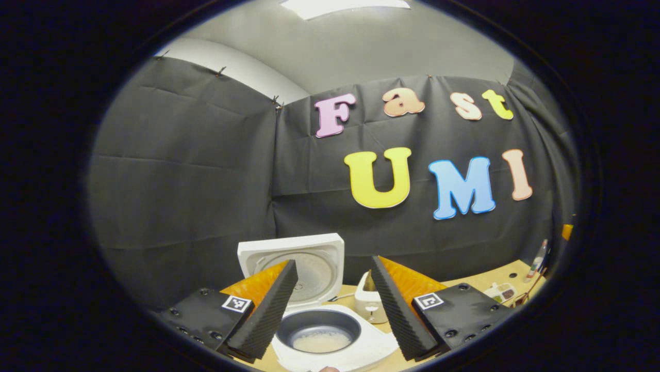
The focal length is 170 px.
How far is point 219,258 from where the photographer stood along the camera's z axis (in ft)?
2.109

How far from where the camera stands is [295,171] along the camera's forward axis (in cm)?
106.5

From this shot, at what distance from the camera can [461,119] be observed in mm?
618

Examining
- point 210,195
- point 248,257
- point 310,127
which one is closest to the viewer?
point 248,257

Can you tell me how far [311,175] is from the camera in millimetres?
1002

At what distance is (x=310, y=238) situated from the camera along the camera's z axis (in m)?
0.364

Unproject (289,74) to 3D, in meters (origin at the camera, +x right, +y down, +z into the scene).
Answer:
(-0.718, -2.214, 2.129)

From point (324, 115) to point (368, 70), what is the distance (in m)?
1.896

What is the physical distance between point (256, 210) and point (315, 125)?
0.752m

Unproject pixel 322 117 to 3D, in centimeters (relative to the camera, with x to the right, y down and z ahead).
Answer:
(-6.5, -55.7, 104.8)

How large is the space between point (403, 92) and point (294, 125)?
824 millimetres

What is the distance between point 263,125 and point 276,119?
0.691ft

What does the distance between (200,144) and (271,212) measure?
0.683 metres

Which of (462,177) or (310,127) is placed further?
(310,127)

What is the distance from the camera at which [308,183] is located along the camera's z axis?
1001 millimetres

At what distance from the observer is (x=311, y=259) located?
36.8 cm

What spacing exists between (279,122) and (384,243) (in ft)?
4.149

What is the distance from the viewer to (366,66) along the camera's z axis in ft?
6.108

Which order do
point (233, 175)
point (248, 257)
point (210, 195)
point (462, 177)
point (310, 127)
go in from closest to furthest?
point (248, 257), point (462, 177), point (210, 195), point (233, 175), point (310, 127)

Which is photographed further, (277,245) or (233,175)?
(233,175)

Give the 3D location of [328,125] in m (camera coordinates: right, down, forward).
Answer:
(-0.021, -0.462, 1.014)

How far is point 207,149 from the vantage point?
2.228 ft

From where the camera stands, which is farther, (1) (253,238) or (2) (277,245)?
(1) (253,238)
